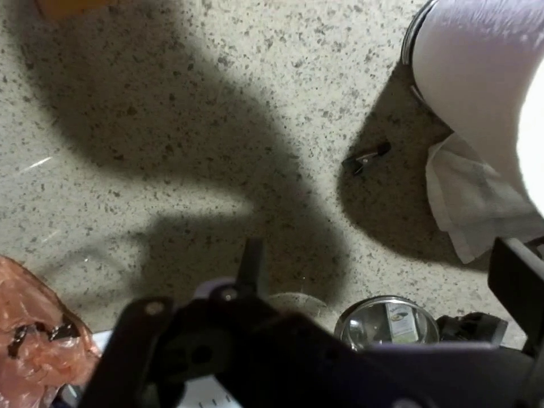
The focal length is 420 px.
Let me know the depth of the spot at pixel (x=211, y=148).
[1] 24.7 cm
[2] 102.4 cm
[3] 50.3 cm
3
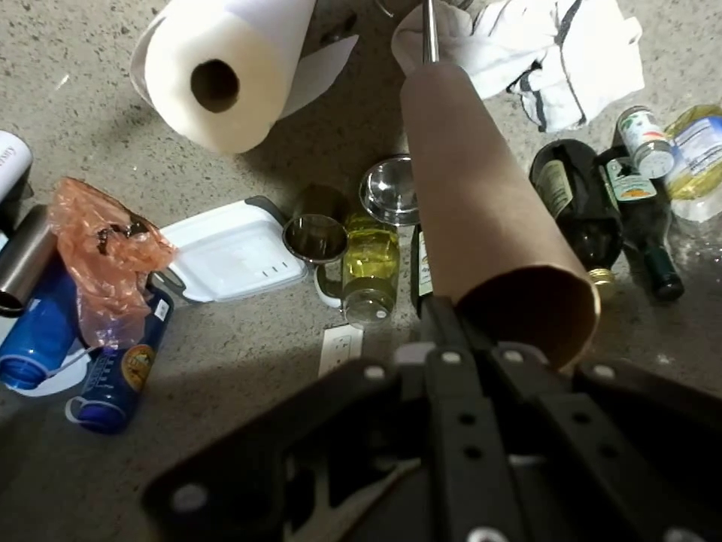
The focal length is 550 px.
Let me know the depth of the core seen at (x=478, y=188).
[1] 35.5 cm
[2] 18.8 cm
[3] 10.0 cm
2
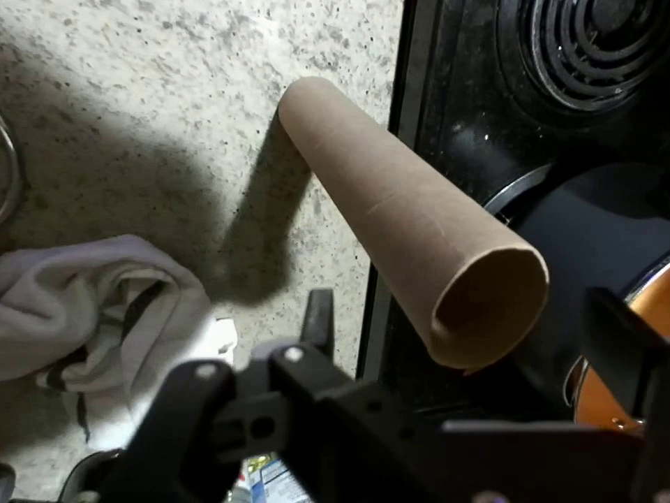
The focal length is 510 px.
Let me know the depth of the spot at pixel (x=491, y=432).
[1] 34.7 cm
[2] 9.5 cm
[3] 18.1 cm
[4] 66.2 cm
2
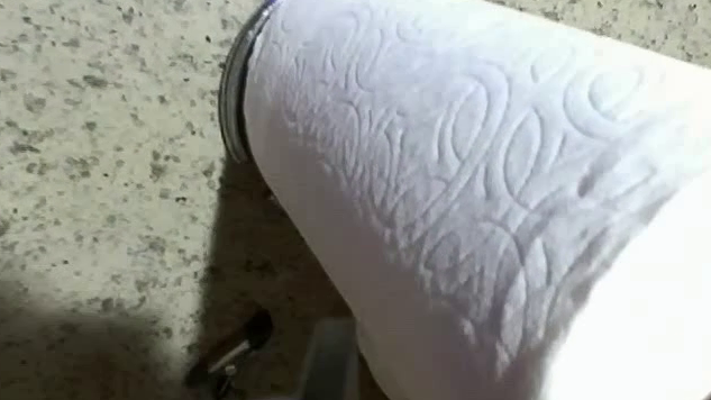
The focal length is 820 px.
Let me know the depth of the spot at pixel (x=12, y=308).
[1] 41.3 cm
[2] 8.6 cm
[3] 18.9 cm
1
